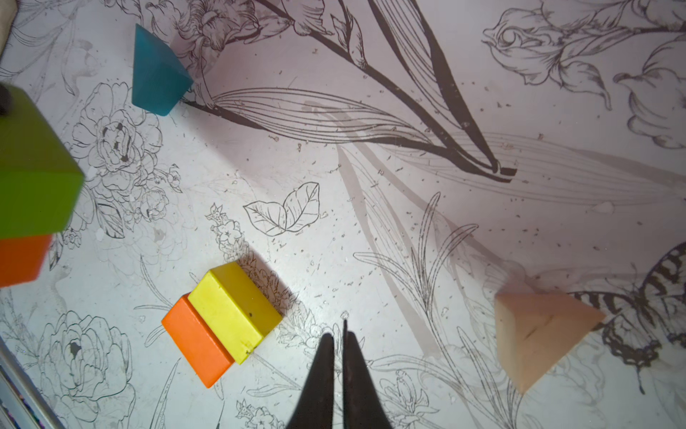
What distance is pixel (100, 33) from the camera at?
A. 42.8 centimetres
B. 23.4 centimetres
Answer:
B
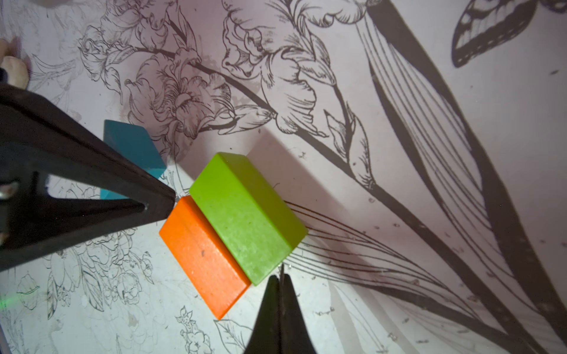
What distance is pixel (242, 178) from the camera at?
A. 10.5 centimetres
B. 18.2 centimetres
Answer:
A
